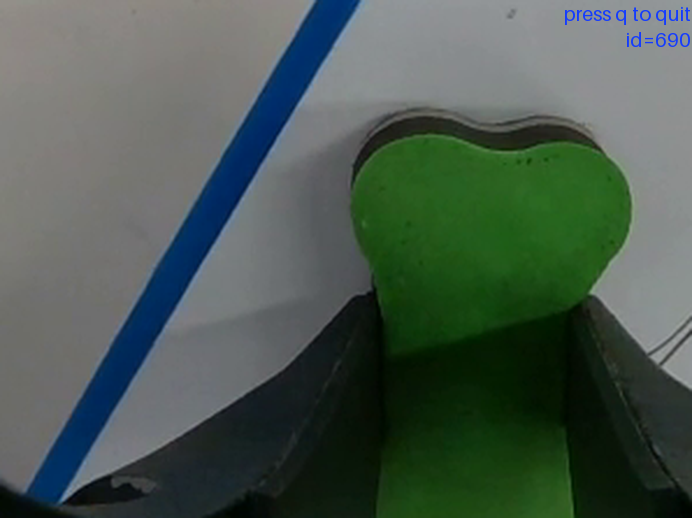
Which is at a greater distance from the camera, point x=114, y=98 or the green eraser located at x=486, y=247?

Point x=114, y=98

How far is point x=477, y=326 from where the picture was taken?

Approximately 0.131 m

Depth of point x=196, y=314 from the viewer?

Approximately 0.159 m

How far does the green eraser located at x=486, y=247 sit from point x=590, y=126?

Approximately 0.034 m

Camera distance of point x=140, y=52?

Approximately 0.248 m

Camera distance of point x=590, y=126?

Approximately 0.145 m

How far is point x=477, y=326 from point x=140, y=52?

Approximately 0.151 m

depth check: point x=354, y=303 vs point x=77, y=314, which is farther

Point x=77, y=314

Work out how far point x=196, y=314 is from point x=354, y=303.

Approximately 0.032 m

